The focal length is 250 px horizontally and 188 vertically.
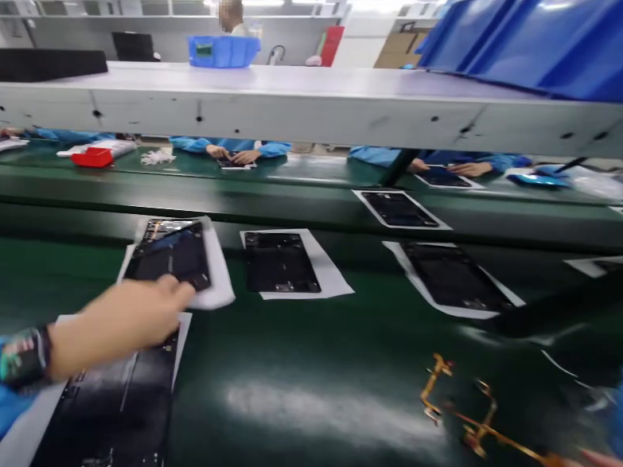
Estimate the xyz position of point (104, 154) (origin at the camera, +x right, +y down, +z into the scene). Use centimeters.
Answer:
(-78.8, -41.9, 75.8)

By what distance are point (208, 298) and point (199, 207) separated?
525 millimetres

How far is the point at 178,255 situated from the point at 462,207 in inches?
38.49

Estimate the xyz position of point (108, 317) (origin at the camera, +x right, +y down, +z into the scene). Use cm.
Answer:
(-16.6, 9.8, 16.7)

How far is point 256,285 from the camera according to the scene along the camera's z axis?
1.723ft

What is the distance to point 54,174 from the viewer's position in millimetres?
634

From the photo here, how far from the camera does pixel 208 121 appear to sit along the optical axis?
0.693 ft

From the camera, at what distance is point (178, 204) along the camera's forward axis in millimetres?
685

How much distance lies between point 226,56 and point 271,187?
0.48m

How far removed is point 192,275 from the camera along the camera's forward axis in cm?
30.0

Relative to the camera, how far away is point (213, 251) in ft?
1.16

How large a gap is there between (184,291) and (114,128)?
237 mm

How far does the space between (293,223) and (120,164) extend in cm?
78.8

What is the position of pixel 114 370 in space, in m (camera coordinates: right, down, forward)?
(-0.287, 0.282, 0.300)

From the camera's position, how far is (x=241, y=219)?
27.51 inches

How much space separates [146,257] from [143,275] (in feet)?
0.23

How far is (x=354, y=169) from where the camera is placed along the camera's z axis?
4.182 feet

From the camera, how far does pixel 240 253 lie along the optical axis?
592mm
